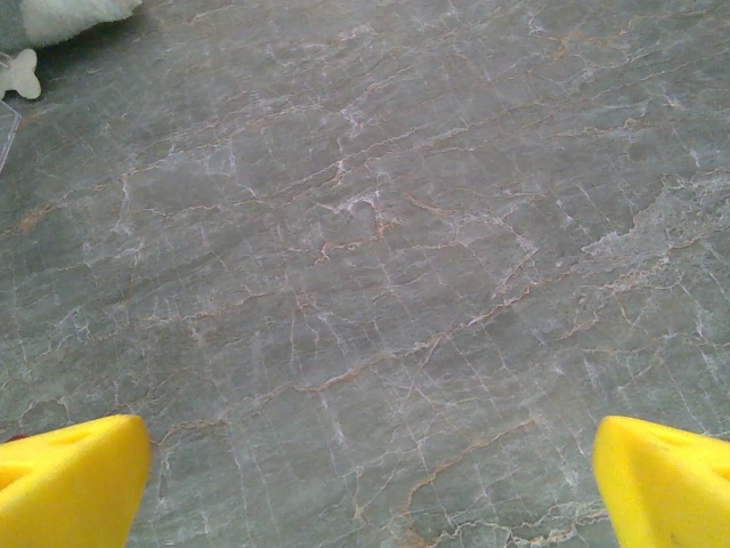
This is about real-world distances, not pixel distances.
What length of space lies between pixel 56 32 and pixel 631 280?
0.417 meters

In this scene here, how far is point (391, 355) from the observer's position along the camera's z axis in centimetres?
20.3

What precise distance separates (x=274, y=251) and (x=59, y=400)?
0.125m

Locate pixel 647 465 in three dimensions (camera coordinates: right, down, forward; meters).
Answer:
(0.048, 0.034, 0.077)

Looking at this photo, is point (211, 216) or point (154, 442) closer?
point (154, 442)

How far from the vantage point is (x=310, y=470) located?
0.601 feet

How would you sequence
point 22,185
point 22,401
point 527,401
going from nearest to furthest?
point 527,401, point 22,401, point 22,185

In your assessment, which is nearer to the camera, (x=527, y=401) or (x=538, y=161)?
(x=527, y=401)

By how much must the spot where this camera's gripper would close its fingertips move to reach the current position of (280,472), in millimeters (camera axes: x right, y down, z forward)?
(-38, 49, 91)

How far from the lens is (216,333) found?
22.0 cm

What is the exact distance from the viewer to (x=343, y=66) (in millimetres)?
307

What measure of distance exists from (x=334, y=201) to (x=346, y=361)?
0.093 meters

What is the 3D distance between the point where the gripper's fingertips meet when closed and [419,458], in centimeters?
9.8

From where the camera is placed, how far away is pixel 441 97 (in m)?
0.280

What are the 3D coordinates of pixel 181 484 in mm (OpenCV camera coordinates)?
(-79, 91, 187)

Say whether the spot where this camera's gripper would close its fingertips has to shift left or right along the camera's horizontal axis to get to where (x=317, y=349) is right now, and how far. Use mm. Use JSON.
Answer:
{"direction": "left", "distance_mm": 25}

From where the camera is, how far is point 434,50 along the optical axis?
303mm

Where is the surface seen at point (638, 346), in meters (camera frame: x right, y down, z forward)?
(0.116, 0.033, 0.190)

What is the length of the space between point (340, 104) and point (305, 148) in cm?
4.2

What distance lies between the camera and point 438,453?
18.0 centimetres

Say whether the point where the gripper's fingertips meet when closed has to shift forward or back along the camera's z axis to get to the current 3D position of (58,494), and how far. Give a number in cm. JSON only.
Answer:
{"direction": "back", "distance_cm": 2.5}

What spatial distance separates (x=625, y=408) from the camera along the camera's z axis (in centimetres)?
17.9

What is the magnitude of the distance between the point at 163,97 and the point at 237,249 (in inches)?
6.06

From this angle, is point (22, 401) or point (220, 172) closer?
point (22, 401)

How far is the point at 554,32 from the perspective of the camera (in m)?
0.297

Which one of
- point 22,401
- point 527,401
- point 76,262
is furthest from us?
point 76,262

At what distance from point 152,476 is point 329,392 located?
83 millimetres
